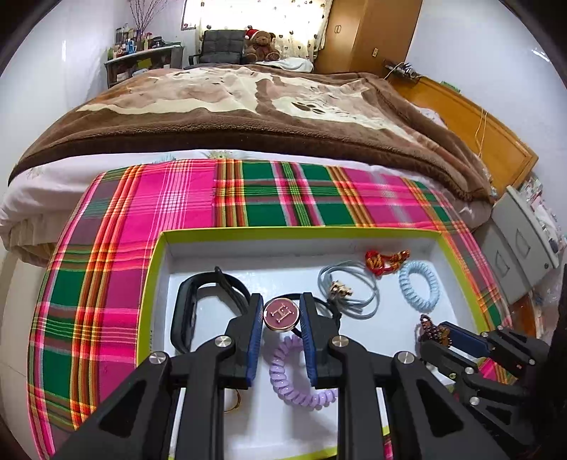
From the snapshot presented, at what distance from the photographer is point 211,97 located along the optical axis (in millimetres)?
583

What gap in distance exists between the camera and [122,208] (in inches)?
7.25

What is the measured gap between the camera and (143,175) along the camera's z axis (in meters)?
0.22

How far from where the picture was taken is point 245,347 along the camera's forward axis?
0.08m

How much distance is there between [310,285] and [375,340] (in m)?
0.07

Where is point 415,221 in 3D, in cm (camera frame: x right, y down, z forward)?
(18.4, -3.1, 25.4)

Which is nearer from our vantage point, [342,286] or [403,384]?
[403,384]

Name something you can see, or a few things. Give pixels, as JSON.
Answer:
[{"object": "black band", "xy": [188, 311]}, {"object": "dark bead bracelet", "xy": [429, 329]}, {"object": "brown blanket", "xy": [248, 106]}, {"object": "light blue coil tie", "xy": [420, 287]}, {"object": "purple coil tie", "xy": [294, 375]}, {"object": "red knotted cord", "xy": [386, 262]}]

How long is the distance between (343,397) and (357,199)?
23.7 centimetres

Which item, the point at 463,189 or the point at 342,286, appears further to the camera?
the point at 463,189

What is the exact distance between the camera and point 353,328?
0.15m

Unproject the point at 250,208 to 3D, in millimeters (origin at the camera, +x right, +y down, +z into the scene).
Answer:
(-29, -35, 213)

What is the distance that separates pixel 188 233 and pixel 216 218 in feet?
0.18

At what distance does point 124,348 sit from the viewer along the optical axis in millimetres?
112

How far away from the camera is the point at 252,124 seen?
362mm

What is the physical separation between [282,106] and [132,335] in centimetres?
75.5

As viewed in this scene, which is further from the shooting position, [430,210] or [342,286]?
[430,210]

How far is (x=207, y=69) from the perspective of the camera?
3.351ft
